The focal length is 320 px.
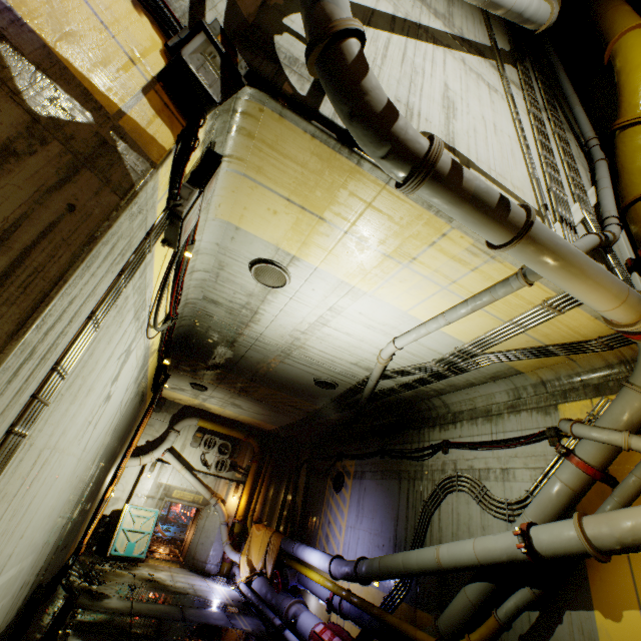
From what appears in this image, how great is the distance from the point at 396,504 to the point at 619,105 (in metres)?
12.0

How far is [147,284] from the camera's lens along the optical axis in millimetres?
3939

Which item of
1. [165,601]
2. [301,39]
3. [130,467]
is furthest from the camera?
[130,467]

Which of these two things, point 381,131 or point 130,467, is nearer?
point 381,131

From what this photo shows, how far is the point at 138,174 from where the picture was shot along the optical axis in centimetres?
245

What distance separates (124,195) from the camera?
2344 mm

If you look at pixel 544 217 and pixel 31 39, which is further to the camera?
pixel 544 217

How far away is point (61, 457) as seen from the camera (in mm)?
3627

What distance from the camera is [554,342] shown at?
6.33 metres

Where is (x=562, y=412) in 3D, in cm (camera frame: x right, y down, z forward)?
(517, 196, 686)

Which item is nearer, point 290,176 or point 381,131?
point 381,131

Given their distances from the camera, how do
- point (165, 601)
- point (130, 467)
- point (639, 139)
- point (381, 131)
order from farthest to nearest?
point (130, 467) > point (165, 601) > point (639, 139) > point (381, 131)

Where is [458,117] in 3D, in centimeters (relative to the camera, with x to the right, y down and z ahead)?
(244, -360, 569)

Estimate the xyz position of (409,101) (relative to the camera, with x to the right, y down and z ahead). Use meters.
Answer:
(1.39, -3.43, 5.02)

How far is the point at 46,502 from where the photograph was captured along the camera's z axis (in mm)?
3869

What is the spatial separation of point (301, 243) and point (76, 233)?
377cm

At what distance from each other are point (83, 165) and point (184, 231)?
59.3 inches

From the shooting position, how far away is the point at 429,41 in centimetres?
662

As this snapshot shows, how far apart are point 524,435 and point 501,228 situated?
575 centimetres

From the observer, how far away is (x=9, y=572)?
12.0 ft

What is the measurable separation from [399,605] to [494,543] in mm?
4512

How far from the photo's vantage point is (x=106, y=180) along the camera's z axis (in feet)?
7.36

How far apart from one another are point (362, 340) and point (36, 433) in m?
6.25
